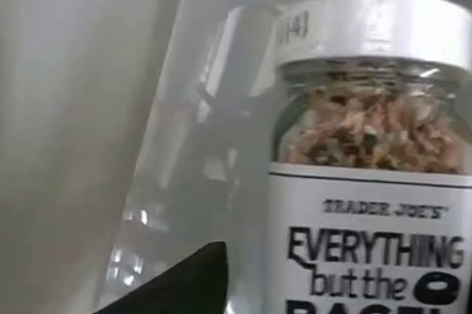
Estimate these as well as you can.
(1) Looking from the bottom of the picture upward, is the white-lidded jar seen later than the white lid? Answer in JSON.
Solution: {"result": "no"}
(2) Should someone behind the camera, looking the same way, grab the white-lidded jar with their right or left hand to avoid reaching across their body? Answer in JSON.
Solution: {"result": "right"}
